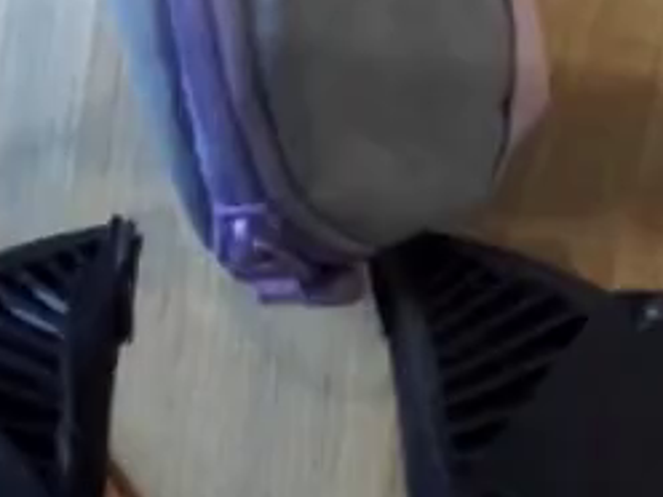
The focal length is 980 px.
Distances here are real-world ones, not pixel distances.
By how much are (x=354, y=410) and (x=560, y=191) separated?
2.98 inches

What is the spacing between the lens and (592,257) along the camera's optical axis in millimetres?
247

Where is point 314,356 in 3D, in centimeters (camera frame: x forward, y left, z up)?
(25.2, 0.5, -2.8)

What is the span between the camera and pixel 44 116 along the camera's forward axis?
0.24m

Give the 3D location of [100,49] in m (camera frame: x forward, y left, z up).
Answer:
(0.237, 0.057, 0.050)

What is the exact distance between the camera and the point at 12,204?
0.24 metres

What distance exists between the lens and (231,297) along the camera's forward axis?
9.80 inches

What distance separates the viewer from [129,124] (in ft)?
0.79

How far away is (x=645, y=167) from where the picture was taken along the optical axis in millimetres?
243

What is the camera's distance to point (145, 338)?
0.825 feet

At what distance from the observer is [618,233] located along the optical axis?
9.68 inches

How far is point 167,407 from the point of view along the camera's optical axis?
25.5cm

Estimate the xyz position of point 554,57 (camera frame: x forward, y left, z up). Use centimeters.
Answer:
(23.8, -5.3, 4.6)

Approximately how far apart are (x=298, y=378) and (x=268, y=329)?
15 millimetres

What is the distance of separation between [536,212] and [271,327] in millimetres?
72

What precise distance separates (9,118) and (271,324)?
85 mm
